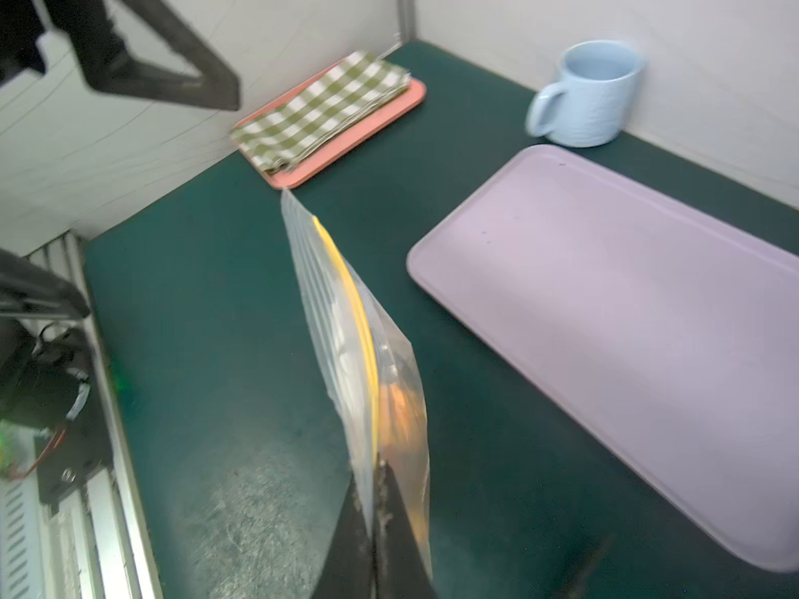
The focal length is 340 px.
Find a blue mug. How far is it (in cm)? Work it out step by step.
Location: (578, 109)
Edges: (555, 81), (630, 108)
Size in the image = sqrt((630 - 555)^2 + (108 - 81)^2) = 80 px
Actual size ≈ 10.0 cm
Depth = focal length * actual size / size in the image = 340 * 10.0 / 80 = 42.5 cm
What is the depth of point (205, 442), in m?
0.36
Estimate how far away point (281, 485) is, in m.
0.33
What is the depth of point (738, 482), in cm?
26.9
